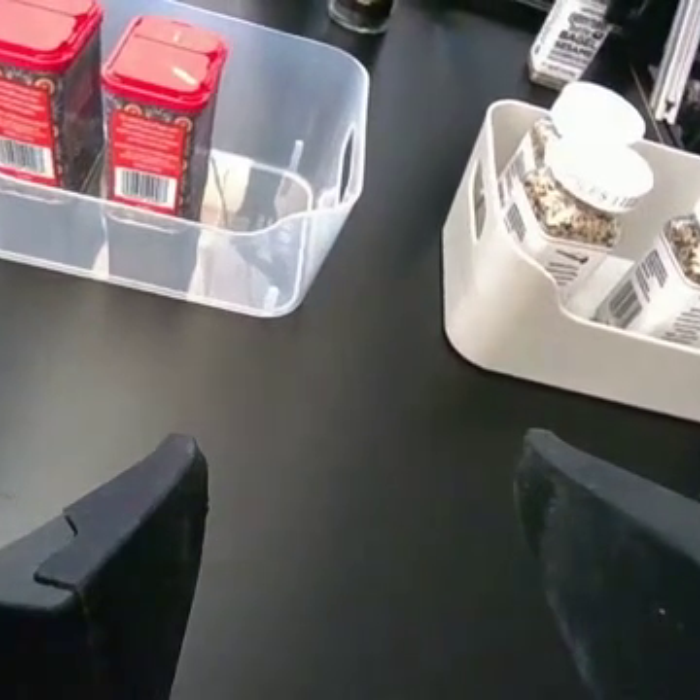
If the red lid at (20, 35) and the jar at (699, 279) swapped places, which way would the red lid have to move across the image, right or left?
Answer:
right
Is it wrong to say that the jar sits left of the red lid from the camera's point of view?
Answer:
yes
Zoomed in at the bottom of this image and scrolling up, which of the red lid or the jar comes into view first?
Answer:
the jar
